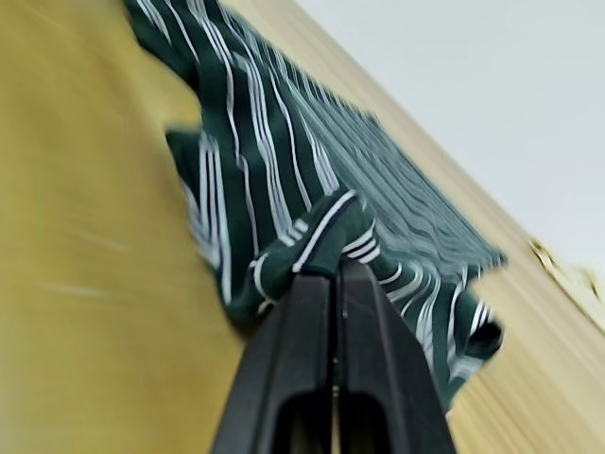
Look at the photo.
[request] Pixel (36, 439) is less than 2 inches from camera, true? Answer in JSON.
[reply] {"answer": false}
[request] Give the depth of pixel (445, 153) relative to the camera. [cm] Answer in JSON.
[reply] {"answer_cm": 65.3}
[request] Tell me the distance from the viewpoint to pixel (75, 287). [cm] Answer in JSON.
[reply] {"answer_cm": 9.8}
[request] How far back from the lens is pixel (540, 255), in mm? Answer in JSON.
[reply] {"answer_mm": 577}
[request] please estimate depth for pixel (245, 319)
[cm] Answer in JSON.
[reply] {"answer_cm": 12.4}
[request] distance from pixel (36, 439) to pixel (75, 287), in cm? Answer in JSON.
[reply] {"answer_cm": 4.5}
